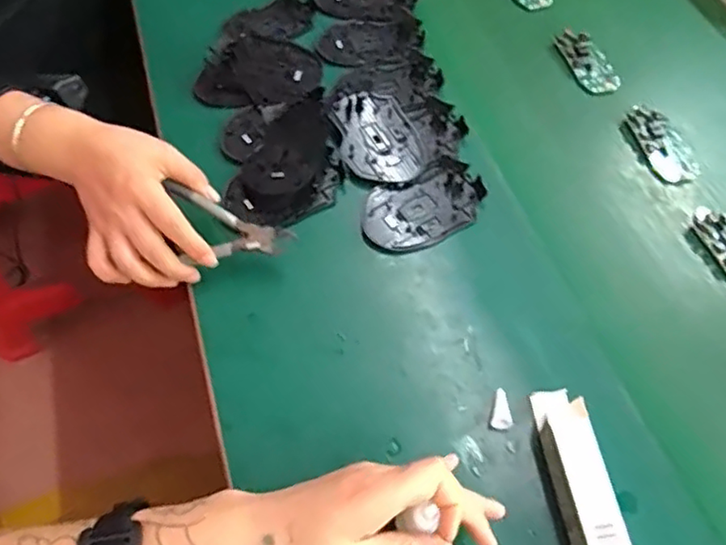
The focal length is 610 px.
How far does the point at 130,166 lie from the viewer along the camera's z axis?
45.1cm

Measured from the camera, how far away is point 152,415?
1317mm

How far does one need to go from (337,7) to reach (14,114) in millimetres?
373

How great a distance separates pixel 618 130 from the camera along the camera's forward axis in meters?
0.625

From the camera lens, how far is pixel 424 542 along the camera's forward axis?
363 millimetres

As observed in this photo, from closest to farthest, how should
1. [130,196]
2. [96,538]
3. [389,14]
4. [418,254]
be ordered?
[96,538], [130,196], [418,254], [389,14]

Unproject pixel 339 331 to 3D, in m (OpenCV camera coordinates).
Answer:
(-0.019, 0.046, 0.481)

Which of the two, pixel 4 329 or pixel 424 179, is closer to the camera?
pixel 424 179

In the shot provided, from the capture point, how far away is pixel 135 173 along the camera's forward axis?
450mm

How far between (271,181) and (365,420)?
22.2 centimetres

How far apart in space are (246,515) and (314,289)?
18.9 cm

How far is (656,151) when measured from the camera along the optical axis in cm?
61.1

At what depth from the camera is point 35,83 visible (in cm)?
52.8

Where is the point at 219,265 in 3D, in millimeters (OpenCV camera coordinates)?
(-118, -6, 496)

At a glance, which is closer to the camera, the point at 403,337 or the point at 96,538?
the point at 96,538

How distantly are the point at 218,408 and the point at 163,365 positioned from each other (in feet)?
3.017

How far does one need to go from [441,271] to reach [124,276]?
25.9 cm

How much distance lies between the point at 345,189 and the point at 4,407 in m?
1.064

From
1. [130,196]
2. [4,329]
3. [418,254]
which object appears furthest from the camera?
[4,329]

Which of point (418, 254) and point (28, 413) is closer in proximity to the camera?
point (418, 254)

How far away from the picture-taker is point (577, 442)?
1.378ft

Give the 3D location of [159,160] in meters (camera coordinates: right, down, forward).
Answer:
(-0.165, -0.091, 0.485)

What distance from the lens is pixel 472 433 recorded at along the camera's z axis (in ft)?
1.458
